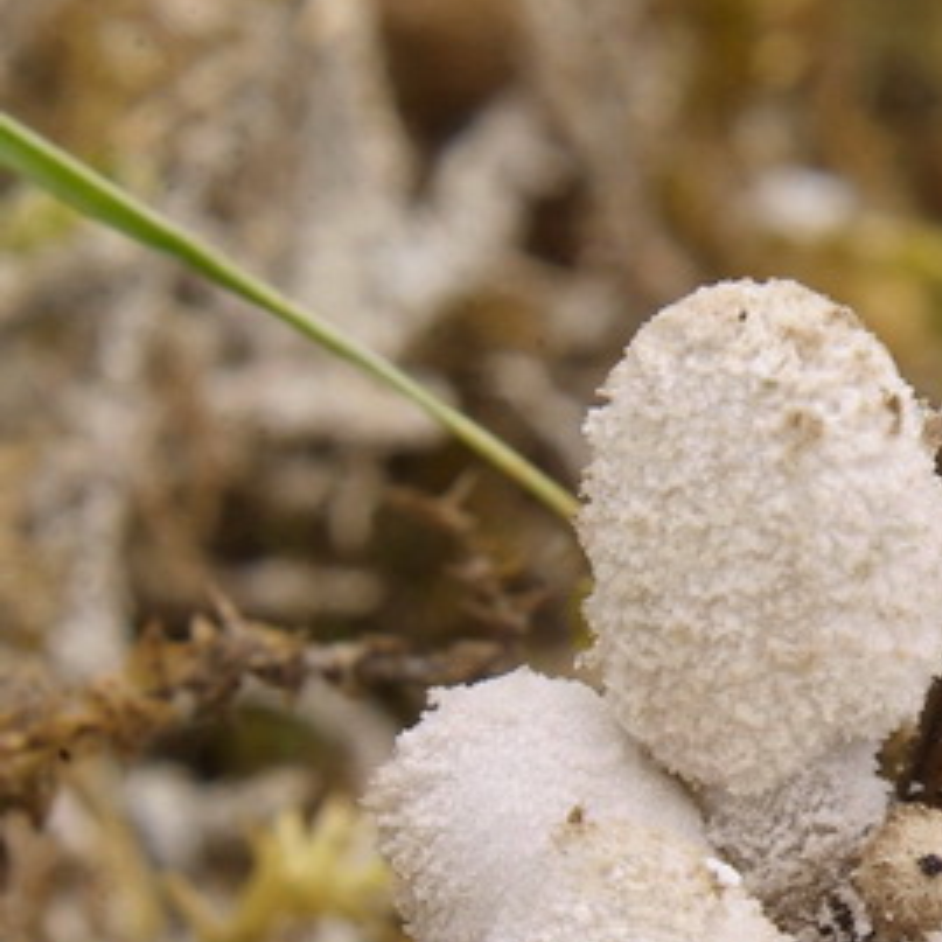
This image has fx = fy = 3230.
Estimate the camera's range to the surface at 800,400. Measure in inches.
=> roughly 2.5 inches
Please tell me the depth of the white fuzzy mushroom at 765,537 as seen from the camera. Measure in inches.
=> roughly 2.5 inches
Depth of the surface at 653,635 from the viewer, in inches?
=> roughly 2.6 inches
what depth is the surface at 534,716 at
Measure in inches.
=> roughly 2.6 inches
